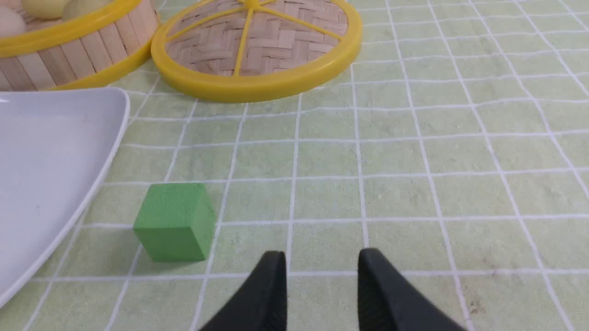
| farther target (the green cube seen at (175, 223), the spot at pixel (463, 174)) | The spot at pixel (463, 174). |
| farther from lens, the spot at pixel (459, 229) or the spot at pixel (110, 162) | The spot at pixel (110, 162). |
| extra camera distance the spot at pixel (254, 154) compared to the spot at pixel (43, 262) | 61 millimetres. |
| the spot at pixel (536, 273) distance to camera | 239 millimetres. |
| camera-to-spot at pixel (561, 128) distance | 327 millimetres. |
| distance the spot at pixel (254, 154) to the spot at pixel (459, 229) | 162 millimetres. |
